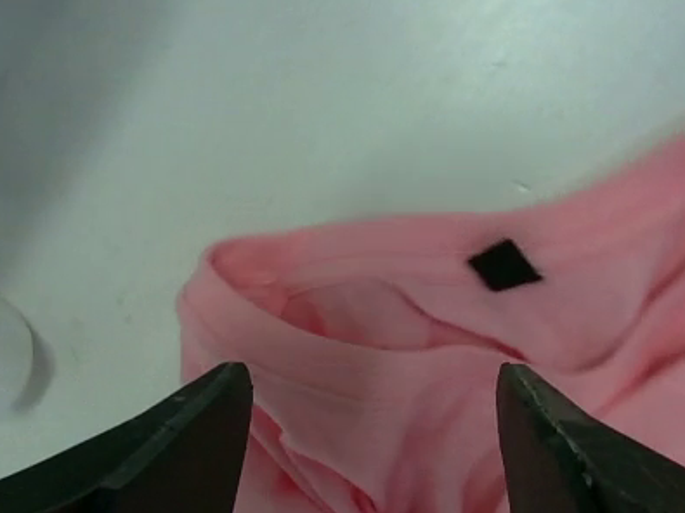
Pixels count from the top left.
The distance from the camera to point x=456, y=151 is 22 cm.
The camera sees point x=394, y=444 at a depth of 22 cm.
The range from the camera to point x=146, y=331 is 25 cm.
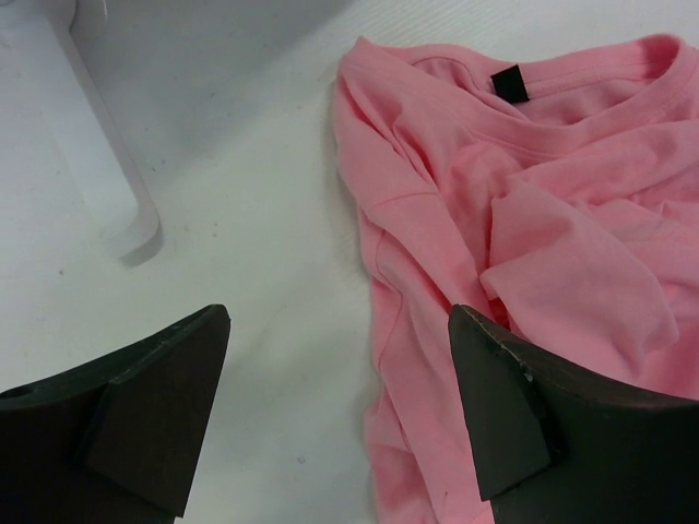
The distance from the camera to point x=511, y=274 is 19 cm.
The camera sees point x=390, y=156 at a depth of 22 cm.
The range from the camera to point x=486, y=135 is 24 cm.
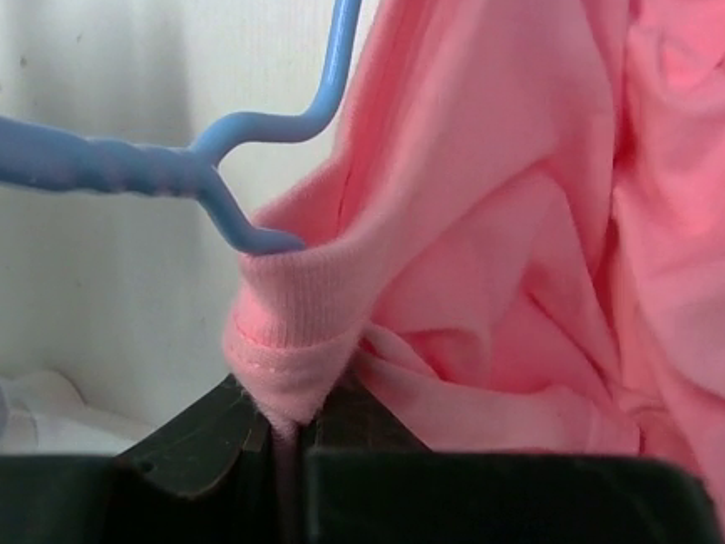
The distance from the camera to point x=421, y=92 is 16 cm.
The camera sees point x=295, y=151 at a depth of 29 cm.
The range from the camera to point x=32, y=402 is 35 cm.
